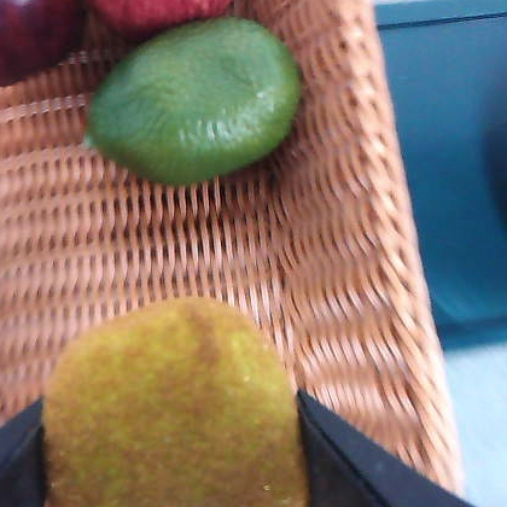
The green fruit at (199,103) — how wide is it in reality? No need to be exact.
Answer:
0.06 m
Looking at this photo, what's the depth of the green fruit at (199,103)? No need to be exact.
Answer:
0.20 m
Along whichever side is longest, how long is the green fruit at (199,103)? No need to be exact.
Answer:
0.08 m
